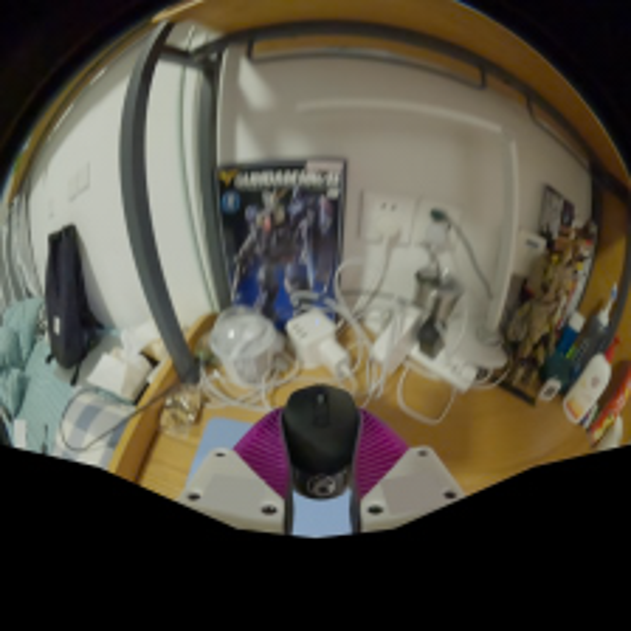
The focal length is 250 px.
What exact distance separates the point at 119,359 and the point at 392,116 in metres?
0.740

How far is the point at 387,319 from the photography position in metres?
0.447

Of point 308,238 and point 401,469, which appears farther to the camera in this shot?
point 308,238

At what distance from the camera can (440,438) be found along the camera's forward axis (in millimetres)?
279

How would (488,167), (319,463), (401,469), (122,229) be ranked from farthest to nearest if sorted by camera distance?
(122,229)
(488,167)
(319,463)
(401,469)

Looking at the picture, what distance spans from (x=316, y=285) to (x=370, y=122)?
0.290 meters

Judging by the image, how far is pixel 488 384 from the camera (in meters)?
0.343

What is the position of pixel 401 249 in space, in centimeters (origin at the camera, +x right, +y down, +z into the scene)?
(15.2, -11.6, 41.1)

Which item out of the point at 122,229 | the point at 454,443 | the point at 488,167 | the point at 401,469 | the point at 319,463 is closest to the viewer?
the point at 401,469

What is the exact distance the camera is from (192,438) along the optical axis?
0.917ft

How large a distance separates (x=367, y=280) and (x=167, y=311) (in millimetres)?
344

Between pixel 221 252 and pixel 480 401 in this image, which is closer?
pixel 480 401

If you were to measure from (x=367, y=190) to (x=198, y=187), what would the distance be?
0.305 metres

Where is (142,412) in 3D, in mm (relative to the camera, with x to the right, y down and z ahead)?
(-240, 135, 255)

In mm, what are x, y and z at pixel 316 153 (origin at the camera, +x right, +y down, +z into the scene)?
(1, -262, 339)

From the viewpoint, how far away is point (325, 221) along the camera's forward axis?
32.9 cm

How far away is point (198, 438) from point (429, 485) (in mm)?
314

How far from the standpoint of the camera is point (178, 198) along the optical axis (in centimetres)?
39.3

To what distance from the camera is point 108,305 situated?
60.8cm

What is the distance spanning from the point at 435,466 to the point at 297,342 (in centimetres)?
30.9

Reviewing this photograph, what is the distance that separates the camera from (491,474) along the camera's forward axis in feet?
0.691

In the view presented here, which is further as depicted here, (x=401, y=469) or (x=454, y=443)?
(x=454, y=443)

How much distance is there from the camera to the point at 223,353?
31.5cm
